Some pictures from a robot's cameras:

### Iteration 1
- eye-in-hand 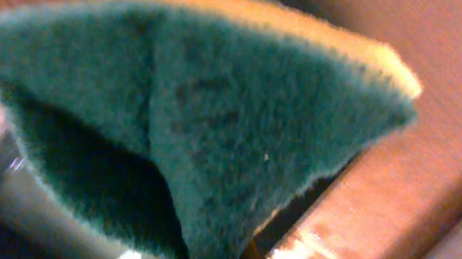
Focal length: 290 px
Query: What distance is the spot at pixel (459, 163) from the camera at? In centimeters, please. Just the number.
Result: 26.3
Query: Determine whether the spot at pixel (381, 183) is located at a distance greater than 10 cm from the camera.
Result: yes
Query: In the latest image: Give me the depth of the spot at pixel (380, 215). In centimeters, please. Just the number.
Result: 26.3
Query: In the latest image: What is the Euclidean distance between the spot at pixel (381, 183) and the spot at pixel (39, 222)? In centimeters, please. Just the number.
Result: 28.8

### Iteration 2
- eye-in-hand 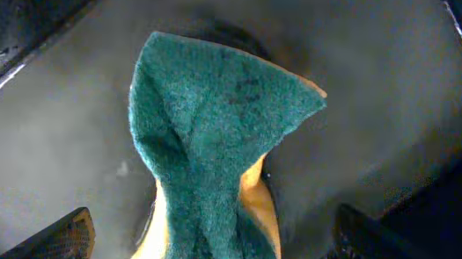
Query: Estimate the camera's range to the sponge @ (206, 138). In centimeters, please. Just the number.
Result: 10.5
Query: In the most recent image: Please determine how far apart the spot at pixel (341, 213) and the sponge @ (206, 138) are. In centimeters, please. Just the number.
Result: 5.1
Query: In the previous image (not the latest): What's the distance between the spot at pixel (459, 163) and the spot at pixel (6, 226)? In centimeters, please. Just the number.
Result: 38.2
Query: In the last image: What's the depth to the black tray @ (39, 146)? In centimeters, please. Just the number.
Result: 12.2
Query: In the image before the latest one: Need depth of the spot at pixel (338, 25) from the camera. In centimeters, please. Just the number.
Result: 22.5
